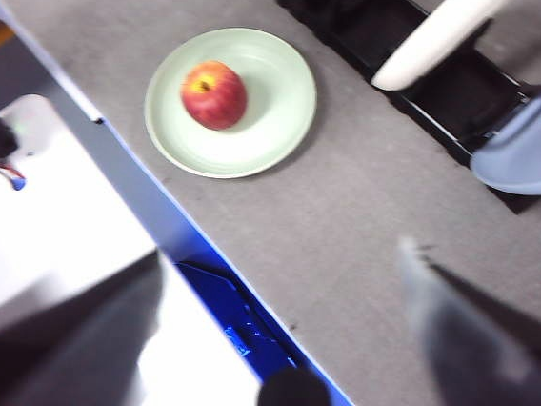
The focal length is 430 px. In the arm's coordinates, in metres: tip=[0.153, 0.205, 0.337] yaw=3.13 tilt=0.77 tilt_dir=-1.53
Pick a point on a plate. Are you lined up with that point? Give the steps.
Plate: pixel (280, 92)
Where the gripper would land if lowered straight down: (298, 328)
Error right in the image ≈ -0.021 m
Error up in the image ≈ 0.272 m
Image right, in the arm's axes = (cos(yaw), sin(yaw)) = (cos(3.13), sin(3.13)) = (-1.000, 0.012)
Image up, in the arm's axes = (-sin(yaw), cos(yaw)) = (-0.012, -1.000)
Move = error right × image right + error up × image up = -0.021 × (-1.000, 0.012) + 0.272 × (-0.012, -1.000) = (0.018, -0.272) m
New position = tip + move = (0.153, 0.205) + (0.018, -0.272) = (0.171, -0.067) m
Distance to move = √(0.018² + (-0.272)²) = 0.273 m
Lined up (within 0.02 m)? 0.273 ≥ 0.02, so no
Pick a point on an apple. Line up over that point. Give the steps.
Apple: pixel (214, 94)
Where the gripper would land if lowered straight down: (298, 328)
Error right in the image ≈ -0.088 m
Error up in the image ≈ 0.231 m
Image right, in the arm's axes = (cos(yaw), sin(yaw)) = (cos(3.13), sin(3.13)) = (-1.000, 0.012)
Image up, in the arm's axes = (-sin(yaw), cos(yaw)) = (-0.012, -1.000)
Move = error right × image right + error up × image up = -0.088 × (-1.000, 0.012) + 0.231 × (-0.012, -1.000) = (0.085, -0.232) m
New position = tip + move = (0.153, 0.205) + (0.085, -0.232) = (0.238, -0.027) m
Distance to move = √(0.085² + (-0.232)²) = 0.247 m
Lined up before the move (within 0.02 m)? 0.247 ≥ 0.02, so no
